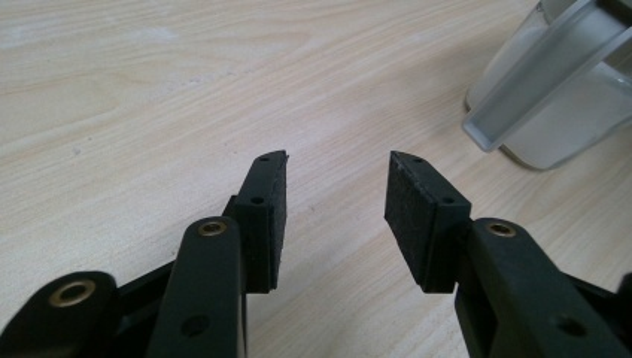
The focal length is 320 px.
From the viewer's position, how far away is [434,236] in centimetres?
8.1

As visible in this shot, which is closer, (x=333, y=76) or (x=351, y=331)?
(x=351, y=331)

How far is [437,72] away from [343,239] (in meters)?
0.146

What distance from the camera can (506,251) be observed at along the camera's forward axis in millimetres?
67

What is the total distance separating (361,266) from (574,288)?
0.308 feet

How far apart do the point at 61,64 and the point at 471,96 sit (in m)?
0.234

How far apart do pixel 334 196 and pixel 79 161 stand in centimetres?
11.7

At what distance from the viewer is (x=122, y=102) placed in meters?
0.163

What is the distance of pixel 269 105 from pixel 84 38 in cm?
10.9

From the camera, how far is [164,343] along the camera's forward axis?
0.047 metres

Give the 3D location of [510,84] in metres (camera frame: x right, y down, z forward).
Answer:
(0.086, -0.042, 0.143)

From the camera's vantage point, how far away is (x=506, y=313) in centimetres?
5.7

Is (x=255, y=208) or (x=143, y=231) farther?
(x=143, y=231)

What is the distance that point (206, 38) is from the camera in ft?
0.647

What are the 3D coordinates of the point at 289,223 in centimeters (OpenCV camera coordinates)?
(-1.2, 2.0, 14.8)

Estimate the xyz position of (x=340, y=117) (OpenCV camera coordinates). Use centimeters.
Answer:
(1.4, -3.6, 18.6)

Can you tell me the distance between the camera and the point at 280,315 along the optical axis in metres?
0.128

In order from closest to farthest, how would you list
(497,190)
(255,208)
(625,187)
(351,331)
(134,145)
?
(255,208) → (351,331) → (134,145) → (497,190) → (625,187)

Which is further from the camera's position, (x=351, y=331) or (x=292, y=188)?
(x=292, y=188)

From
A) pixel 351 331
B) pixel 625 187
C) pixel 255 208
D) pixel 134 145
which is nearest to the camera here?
pixel 255 208

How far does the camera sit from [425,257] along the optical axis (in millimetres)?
84

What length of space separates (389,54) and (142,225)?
0.611 ft

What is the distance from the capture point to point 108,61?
0.174m
